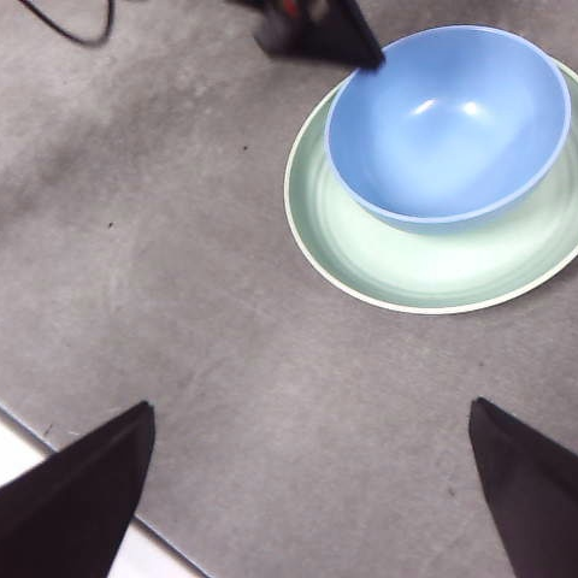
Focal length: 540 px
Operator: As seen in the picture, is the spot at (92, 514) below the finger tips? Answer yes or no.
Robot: Yes.
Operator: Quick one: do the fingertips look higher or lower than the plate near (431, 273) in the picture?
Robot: Lower.
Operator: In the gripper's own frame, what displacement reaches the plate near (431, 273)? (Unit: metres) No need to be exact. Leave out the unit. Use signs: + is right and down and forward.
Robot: [0.07, 0.04, 0.21]
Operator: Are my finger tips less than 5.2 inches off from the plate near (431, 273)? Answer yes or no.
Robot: No.
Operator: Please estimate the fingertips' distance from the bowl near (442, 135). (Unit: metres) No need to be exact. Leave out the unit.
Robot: 0.29
